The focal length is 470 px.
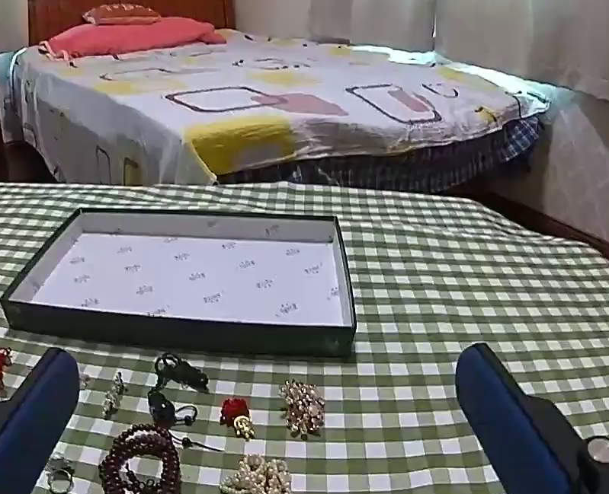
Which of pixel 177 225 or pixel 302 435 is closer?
pixel 302 435

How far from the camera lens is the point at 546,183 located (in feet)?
5.540

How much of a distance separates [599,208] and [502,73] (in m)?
0.641

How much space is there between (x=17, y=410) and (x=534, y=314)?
49.9 centimetres

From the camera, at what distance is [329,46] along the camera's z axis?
7.307 feet

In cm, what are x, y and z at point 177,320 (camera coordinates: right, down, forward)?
(-10.4, 6.2, 37.6)

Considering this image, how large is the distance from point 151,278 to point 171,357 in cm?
14.3

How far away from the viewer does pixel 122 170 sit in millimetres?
960

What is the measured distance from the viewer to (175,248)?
0.542 metres

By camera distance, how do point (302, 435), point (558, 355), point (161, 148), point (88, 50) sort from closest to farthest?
point (302, 435) → point (558, 355) → point (161, 148) → point (88, 50)

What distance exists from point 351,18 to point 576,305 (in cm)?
192.3

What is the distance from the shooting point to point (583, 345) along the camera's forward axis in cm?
41.9

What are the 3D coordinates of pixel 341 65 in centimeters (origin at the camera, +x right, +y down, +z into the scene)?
(14.1, -65.5, 160.8)

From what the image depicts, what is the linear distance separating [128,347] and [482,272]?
15.97 inches

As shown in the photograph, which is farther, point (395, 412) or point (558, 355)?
point (558, 355)

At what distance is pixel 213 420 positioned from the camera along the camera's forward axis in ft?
1.082

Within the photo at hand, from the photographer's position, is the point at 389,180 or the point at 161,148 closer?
the point at 161,148

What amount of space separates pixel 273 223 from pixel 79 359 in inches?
11.19

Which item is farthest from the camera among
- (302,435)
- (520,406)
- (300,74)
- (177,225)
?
(300,74)

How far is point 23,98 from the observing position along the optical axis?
180.0 cm

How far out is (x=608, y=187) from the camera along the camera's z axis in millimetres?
1489

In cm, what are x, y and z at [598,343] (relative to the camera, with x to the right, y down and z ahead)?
(31.6, 10.6, 42.0)

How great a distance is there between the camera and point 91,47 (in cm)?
192.9
